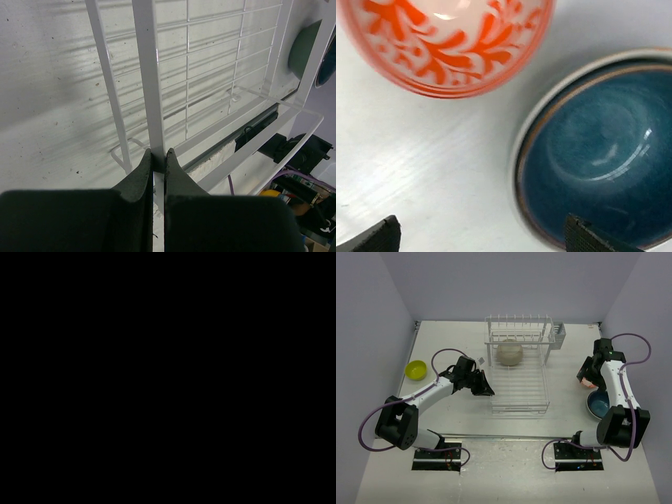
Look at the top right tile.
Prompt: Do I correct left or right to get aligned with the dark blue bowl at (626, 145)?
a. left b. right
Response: b

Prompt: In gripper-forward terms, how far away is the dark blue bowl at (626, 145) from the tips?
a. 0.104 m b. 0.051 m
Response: a

